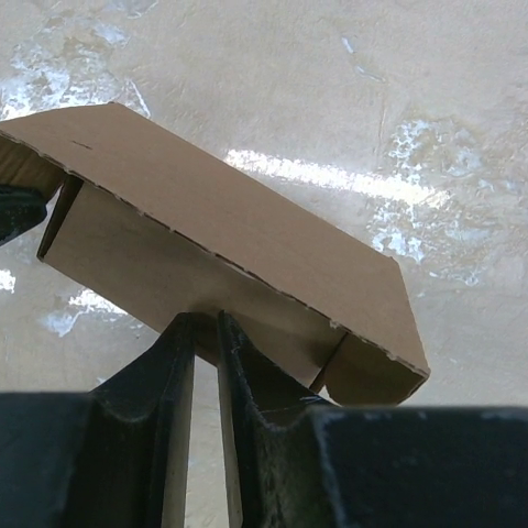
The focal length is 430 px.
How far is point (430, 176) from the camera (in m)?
0.23
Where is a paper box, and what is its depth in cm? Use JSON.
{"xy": [211, 209], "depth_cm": 12.2}
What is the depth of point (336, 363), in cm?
14.7
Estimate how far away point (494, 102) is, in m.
0.22
